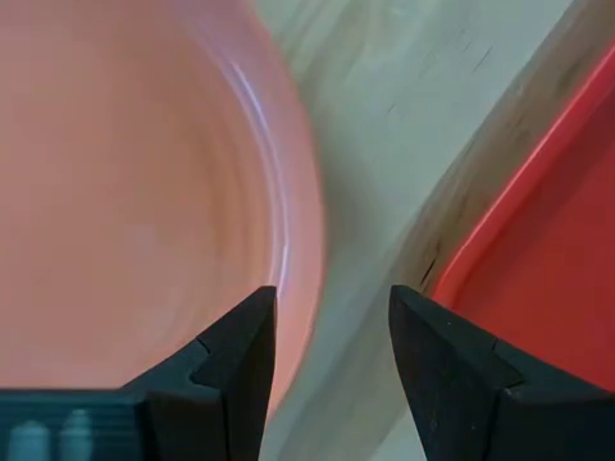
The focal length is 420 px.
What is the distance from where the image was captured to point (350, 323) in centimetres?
18.7

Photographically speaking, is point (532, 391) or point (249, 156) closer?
point (532, 391)

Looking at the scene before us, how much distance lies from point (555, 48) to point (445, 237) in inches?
3.49

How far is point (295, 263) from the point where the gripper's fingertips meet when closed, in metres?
0.067

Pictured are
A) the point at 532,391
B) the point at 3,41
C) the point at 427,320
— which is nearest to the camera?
the point at 532,391

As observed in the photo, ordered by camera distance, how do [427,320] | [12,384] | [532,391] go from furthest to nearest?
[12,384], [427,320], [532,391]

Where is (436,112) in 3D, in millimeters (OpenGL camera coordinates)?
(53, 49, -172)

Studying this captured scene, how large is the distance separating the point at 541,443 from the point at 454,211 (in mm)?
138

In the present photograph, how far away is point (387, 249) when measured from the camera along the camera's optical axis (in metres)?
0.182

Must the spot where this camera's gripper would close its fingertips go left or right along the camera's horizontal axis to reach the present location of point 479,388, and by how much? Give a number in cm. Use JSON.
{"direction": "right", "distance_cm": 1.9}

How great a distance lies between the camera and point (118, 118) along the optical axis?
162 millimetres

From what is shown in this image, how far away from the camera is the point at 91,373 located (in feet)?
0.600

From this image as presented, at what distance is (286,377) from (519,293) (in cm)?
11.2

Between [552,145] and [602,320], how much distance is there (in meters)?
0.093

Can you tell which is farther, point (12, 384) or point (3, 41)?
point (12, 384)

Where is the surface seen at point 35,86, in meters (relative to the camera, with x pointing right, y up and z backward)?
(-0.105, 0.056, -0.157)

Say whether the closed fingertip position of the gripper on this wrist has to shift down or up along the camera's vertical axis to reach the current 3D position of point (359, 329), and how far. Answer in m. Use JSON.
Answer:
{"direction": "down", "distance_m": 0.025}

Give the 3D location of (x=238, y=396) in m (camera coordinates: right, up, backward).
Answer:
(-0.011, -0.026, -0.065)

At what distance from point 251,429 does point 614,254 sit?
0.618 feet

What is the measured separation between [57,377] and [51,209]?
0.076m

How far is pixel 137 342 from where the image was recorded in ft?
0.596

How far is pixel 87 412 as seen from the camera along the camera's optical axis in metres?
0.035

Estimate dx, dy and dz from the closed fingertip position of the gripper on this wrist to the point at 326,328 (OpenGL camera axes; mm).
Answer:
(0, -24, -77)

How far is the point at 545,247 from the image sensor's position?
18.5 cm

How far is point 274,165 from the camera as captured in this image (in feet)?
0.556

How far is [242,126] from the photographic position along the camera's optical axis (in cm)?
16.7

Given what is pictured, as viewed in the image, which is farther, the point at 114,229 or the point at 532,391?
the point at 114,229
